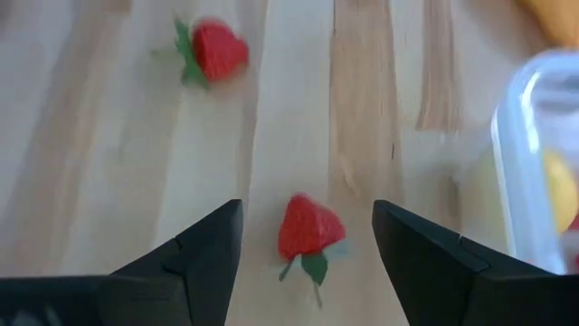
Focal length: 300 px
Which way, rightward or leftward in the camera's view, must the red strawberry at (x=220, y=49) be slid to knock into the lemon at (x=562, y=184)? Rightward
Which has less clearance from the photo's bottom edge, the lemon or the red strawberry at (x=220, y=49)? The lemon
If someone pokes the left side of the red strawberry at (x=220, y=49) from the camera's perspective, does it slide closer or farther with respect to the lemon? Closer
